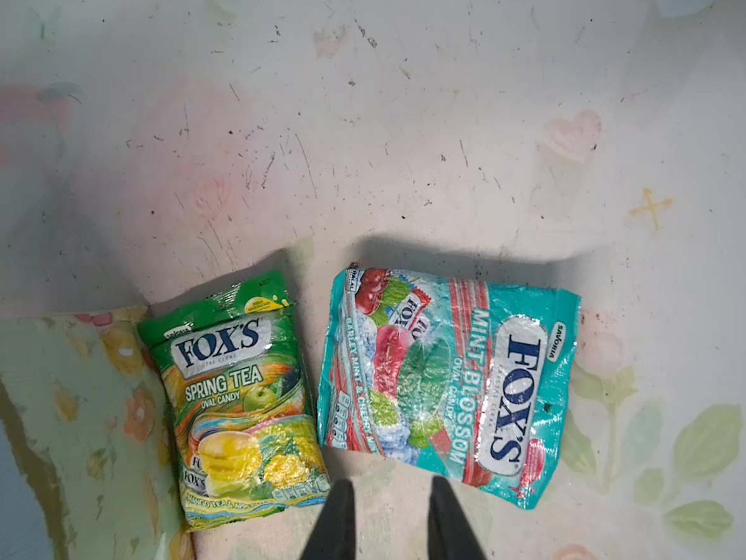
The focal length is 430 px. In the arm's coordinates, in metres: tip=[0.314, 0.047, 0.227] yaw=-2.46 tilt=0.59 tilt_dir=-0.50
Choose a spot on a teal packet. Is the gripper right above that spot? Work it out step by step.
Teal packet: pixel (447, 356)
Where the gripper would land: (451, 364)
Error right in the picture ≈ -0.002 m
Error up in the picture ≈ 0.005 m
Picture right, in the arm's axes = (cos(yaw), sin(yaw)) = (cos(-2.46), sin(-2.46)) = (-0.777, -0.630)
Picture up, in the arm's axes = (-sin(yaw), cos(yaw)) = (0.630, -0.777)
Move = error right · picture right + error up · picture up = -0.002 · (-0.777, -0.630) + 0.005 · (0.630, -0.777) = (0.005, -0.003) m
Goal = tip + move = (0.314, 0.047) + (0.005, -0.003) = (0.319, 0.044) m
Distance to move = √(0.005² + (-0.003)²) = 0.006 m
Lined up (within 0.02 m)? 0.006 < 0.02, so yes
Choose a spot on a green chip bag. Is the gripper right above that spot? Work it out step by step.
Green chip bag: pixel (225, 345)
Where the gripper would land: (451, 364)
Error right in the picture ≈ -0.163 m
Error up in the picture ≈ 0.006 m
Picture right, in the arm's axes = (cos(yaw), sin(yaw)) = (cos(-2.46), sin(-2.46)) = (-0.777, -0.630)
Picture up, in the arm's axes = (-sin(yaw), cos(yaw)) = (0.630, -0.777)
Move = error right · picture right + error up · picture up = -0.163 · (-0.777, -0.630) + 0.006 · (0.630, -0.777) = (0.130, 0.098) m
Goal = tip + move = (0.314, 0.047) + (0.130, 0.098) = (0.444, 0.145) m
Distance to move = √(0.130² + 0.098²) = 0.163 m
Lined up (within 0.02 m)? 0.163 ≥ 0.02, so no
